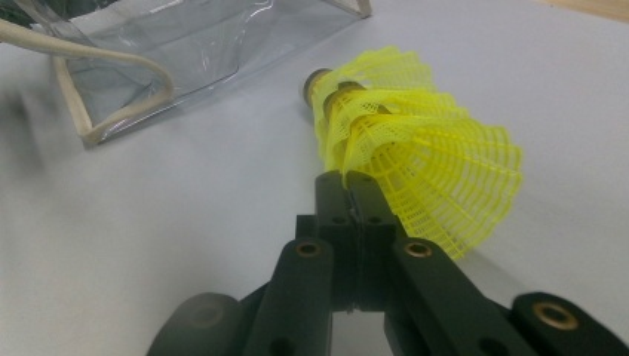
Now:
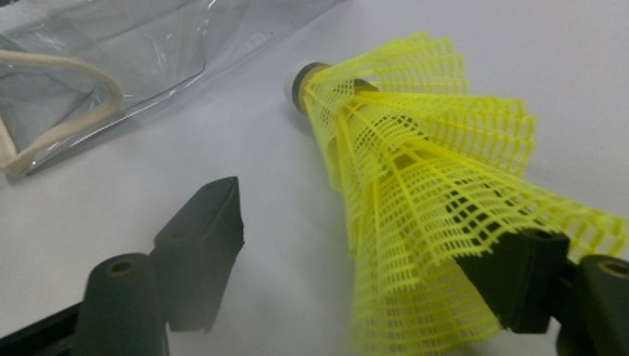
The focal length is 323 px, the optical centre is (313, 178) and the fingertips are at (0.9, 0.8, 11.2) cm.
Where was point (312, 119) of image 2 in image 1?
[315, 111]
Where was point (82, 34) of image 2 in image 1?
[149, 38]
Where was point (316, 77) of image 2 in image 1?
[322, 80]
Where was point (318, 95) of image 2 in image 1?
[319, 92]
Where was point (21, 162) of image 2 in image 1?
[96, 133]
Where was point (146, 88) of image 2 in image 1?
[191, 83]
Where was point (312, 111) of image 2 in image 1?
[314, 105]
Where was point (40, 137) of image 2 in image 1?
[111, 115]
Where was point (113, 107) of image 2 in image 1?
[165, 96]
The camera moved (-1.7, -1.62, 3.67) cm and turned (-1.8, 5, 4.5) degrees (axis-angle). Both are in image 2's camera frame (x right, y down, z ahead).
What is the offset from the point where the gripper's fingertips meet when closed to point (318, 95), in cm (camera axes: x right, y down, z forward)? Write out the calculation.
In image 1: (319, 92)
Lens distortion: small
Without the rotation = (319, 92) rotated by (1.8, -5, -4.5) degrees = (283, 82)
Disparity in x = 283 - 318 = -35 px
Pixels from centre = 283 - 313 = -30 px
Depth = (focal length * move right - pixels from centre * move ahead) / disparity = (323 * (-1.7) - (-30) * 3.67) / (-35) = (-549.1 - (-110.1)) / (-35) = -439 / (-35) = 12.5 cm
Right of the camera = (x - centre x) * depth / focal length = (318 - 313) * 12.5 / 323 = 0.2 cm
Down from the camera = (y - centre y) * depth / focal length = (95 - 178) * 12.5 / 323 = -3.2 cm
From the fingertips = (right, down, depth) - fingertips = (0.2, -3.2, 12.5) - (0.9, 0.8, 11.2) = (-0.7, -4.0, 1.3) cm
Is that point where the fingertips would close? no
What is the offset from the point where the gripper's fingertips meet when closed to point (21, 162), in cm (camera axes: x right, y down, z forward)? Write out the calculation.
In image 1: (96, 133)
Lens distortion: small
Without the rotation = (96, 133) rotated by (1.8, -5, -4.5) degrees = (48, 139)
Disparity in x = 48 - 21 = 27 px
Pixels from centre = 48 - 313 = -265 px
Depth = (focal length * move right - pixels from centre * move ahead) / disparity = (323 * (-1.7) - (-265) * 3.67) / 27 = (-549.1 - (-972.55)) / 27 = 423.45 / 27 = 15.7 cm
Right of the camera = (x - centre x) * depth / focal length = (21 - 313) * 15.7 / 323 = -14.2 cm
Down from the camera = (y - centre y) * depth / focal length = (162 - 178) * 15.7 / 323 = -0.8 cm
From the fingertips = (right, down, depth) - fingertips = (-14.2, -0.8, 15.7) - (0.9, 0.8, 11.2) = (-15.1, -1.6, 4.5) cm
Is that point where the fingertips would close? no
